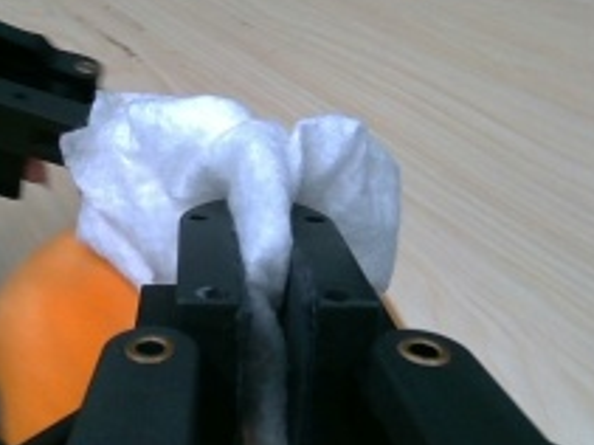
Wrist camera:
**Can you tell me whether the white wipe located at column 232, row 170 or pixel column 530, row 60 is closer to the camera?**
white wipe located at column 232, row 170

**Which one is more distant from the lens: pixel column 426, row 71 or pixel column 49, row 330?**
pixel column 426, row 71

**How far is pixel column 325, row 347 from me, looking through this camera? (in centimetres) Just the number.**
7.6

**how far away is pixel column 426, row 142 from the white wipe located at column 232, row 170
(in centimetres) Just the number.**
25.3

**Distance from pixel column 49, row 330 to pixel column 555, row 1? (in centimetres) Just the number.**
42.3

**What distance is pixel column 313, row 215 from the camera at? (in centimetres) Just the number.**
10.0

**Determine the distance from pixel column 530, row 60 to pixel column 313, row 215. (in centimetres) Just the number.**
33.3

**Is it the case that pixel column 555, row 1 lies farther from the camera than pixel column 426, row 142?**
Yes.

